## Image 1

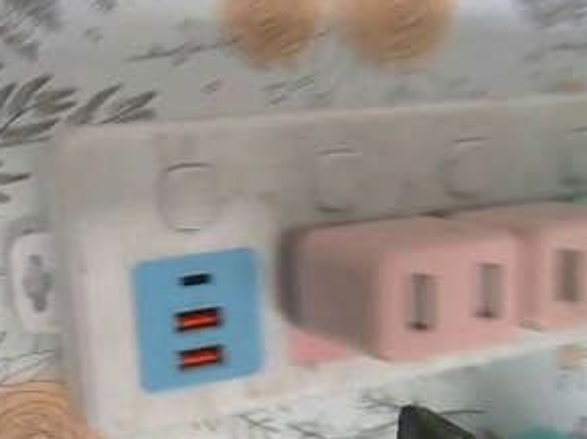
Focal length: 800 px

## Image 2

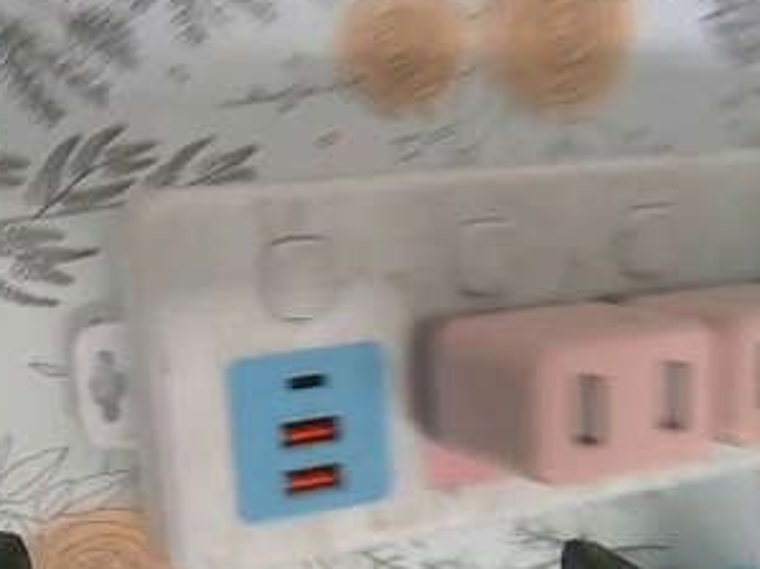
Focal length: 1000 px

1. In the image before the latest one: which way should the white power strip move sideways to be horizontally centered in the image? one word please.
Right
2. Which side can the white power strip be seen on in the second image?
Left
